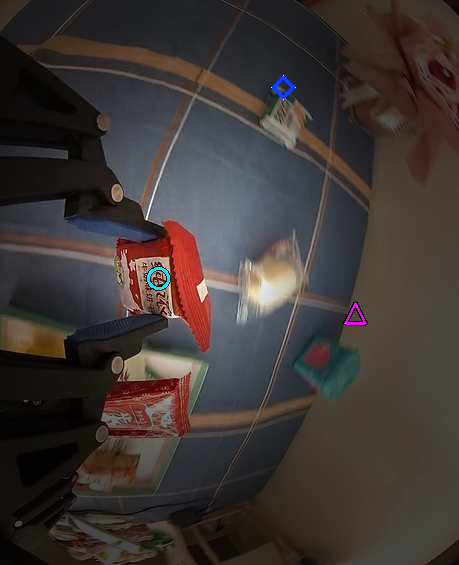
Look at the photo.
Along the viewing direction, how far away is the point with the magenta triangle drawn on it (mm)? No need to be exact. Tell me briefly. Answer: 437 mm.
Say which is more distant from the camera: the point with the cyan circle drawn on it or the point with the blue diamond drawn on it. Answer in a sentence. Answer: The point with the blue diamond drawn on it is further.
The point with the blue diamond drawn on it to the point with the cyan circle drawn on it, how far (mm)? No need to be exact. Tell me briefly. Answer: Roughly 331 mm in a straight line.
